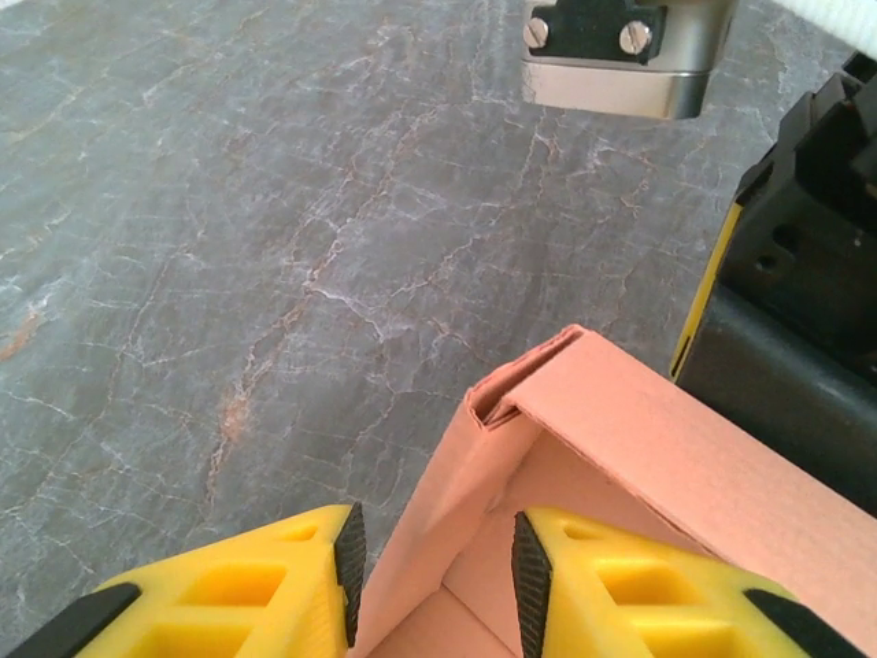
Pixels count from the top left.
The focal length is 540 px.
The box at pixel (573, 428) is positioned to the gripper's right.
